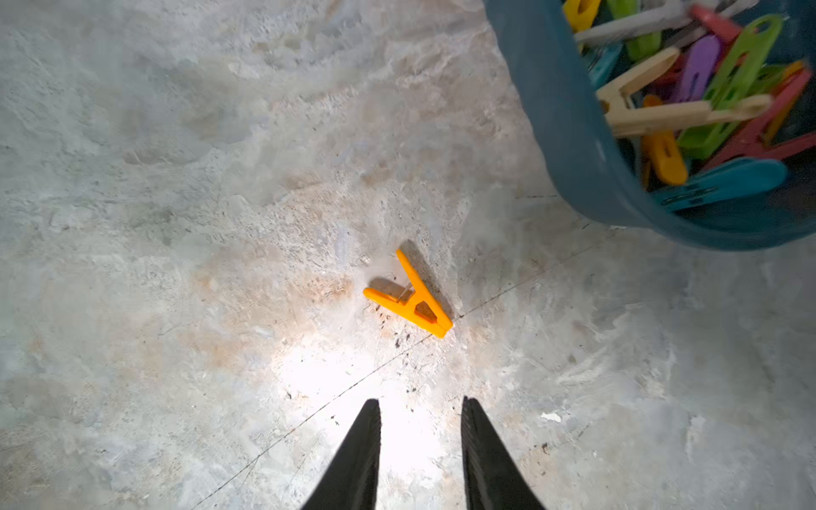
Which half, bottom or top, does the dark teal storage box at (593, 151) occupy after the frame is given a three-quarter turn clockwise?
Top.

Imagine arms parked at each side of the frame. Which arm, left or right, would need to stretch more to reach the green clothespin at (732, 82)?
Left.

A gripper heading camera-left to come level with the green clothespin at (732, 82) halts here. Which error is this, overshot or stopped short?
Overshot.

